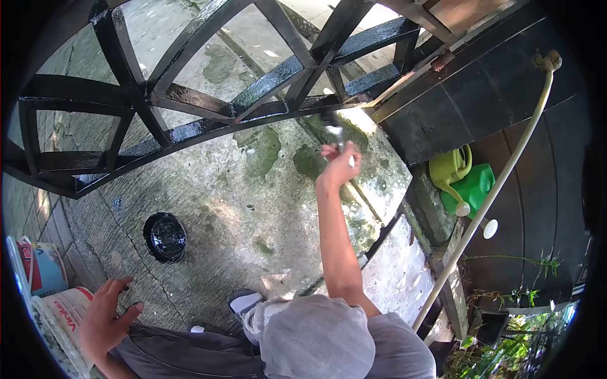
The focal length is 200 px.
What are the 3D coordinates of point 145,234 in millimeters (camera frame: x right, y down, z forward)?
(-439, 128, 409)

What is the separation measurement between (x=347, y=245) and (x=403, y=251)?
551 mm

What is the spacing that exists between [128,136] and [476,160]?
159.5cm

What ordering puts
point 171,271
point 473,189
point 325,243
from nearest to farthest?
point 325,243 → point 171,271 → point 473,189

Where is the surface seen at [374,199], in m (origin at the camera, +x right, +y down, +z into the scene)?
(0.229, 0.032, 0.576)

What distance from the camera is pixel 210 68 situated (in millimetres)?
508

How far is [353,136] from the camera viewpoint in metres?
0.576

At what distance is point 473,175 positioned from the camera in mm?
577

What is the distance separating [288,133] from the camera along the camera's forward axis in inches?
21.02

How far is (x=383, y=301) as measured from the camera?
0.669 meters

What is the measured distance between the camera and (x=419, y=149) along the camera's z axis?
0.580m

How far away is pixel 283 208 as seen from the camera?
0.532m

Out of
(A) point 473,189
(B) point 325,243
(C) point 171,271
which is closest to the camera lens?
(B) point 325,243

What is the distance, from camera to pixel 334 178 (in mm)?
402

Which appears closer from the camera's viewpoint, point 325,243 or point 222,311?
point 325,243

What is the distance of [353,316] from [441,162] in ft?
2.484

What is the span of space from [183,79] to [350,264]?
750 millimetres

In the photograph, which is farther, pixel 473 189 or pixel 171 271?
pixel 473 189

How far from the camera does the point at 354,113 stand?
1.902 feet

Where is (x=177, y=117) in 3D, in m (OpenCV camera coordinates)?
(-0.388, -0.224, 0.490)

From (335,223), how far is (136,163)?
0.440 metres

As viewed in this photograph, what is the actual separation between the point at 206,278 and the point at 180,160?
1.172ft
